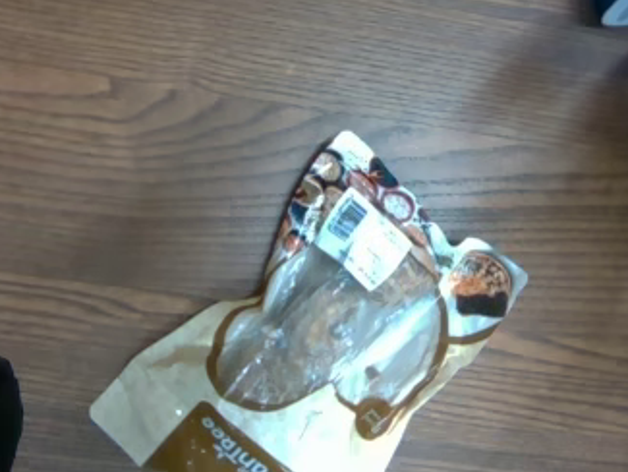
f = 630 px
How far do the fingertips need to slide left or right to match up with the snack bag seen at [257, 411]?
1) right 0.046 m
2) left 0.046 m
2

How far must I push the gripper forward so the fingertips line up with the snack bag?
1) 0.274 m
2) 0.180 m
2

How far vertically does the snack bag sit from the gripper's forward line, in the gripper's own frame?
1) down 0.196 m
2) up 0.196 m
1

